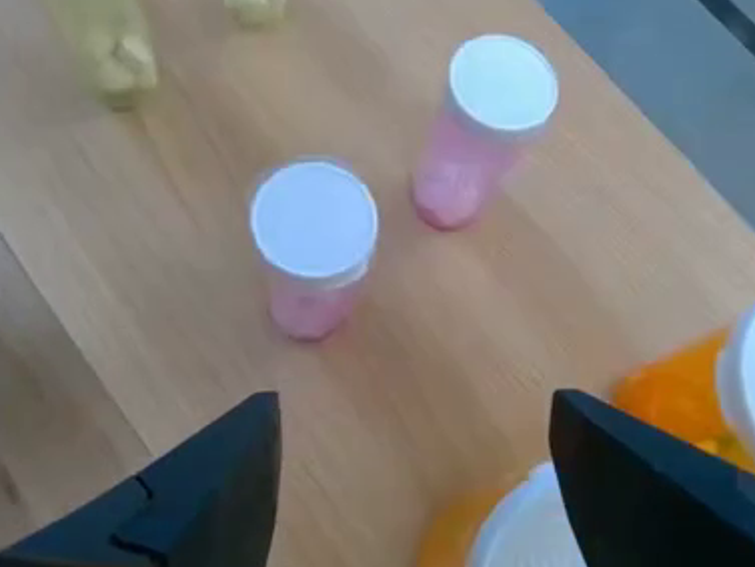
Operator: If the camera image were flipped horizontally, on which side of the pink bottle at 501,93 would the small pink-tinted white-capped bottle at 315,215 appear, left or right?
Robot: right
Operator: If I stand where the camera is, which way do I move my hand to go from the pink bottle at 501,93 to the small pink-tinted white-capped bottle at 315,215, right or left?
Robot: left
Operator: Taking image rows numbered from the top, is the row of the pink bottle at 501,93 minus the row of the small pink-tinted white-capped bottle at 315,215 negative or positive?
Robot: negative
